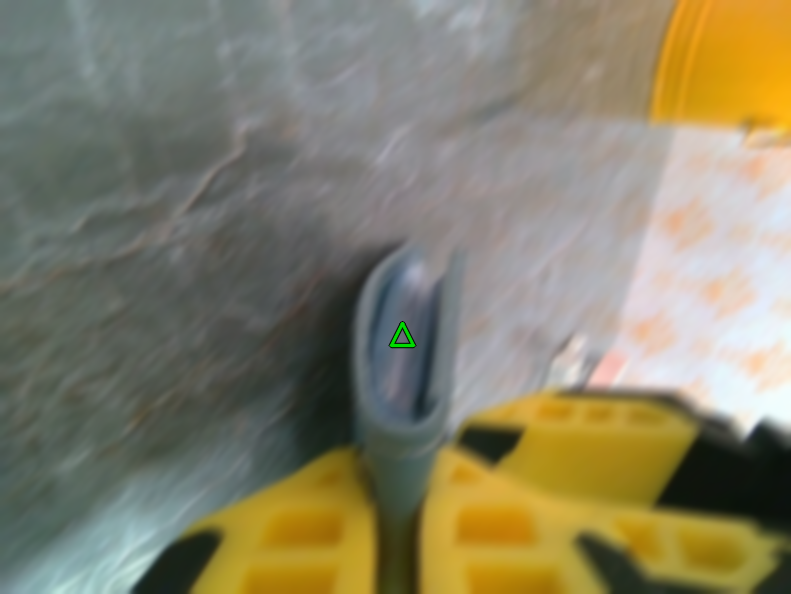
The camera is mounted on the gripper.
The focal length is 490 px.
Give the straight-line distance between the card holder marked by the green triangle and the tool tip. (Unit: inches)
1.1
